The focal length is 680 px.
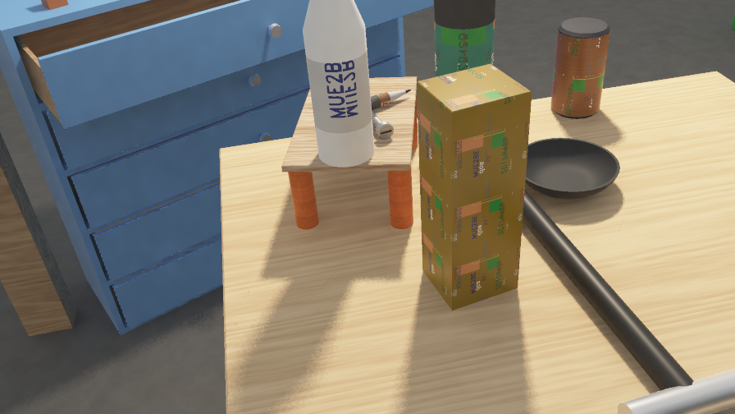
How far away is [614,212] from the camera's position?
76.0 cm

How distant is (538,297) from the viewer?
2.157ft

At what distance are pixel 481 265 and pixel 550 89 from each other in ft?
6.61

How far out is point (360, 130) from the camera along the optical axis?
2.262ft

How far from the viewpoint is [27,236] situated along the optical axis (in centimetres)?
147.9

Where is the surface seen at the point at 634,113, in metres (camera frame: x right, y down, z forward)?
(0.367, -0.128, 0.939)

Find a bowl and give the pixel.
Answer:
(569,167)

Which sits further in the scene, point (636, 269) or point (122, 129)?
point (122, 129)

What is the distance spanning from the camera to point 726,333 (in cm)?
60.3

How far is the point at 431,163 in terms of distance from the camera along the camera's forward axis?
59.9 cm

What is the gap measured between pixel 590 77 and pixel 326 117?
1.339ft

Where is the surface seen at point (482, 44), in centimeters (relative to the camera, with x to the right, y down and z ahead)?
(14.4, -20.2, 85.1)

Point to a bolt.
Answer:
(382, 127)

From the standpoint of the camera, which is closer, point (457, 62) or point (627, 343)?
point (627, 343)

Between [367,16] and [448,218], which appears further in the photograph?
[367,16]

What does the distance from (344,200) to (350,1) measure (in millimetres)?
261

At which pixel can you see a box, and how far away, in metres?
(472,181), 0.575 metres

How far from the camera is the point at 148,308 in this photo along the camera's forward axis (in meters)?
1.61

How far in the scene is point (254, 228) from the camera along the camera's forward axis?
78.3 centimetres

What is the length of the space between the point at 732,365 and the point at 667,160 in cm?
33.0

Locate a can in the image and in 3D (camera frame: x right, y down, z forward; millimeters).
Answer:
(579,66), at (277, -183, 891)
